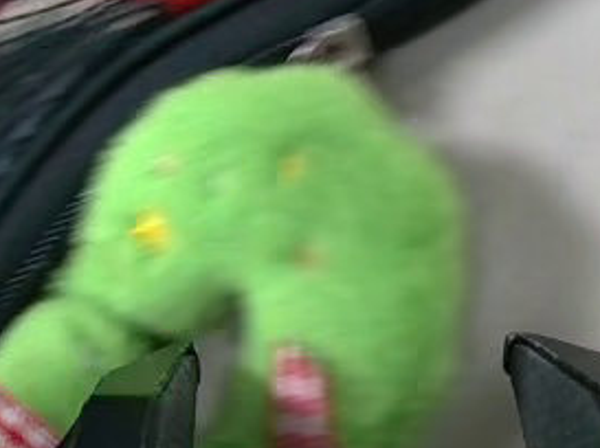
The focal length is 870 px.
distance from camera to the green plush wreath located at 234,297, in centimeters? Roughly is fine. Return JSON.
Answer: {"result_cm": 10}
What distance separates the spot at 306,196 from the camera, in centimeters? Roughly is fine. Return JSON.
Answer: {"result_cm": 10}
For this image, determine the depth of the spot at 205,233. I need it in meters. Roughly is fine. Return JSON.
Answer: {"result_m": 0.10}
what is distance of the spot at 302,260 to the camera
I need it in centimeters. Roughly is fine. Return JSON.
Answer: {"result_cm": 10}
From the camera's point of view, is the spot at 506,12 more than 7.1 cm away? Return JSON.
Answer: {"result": true}
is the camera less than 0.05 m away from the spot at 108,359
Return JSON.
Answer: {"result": false}
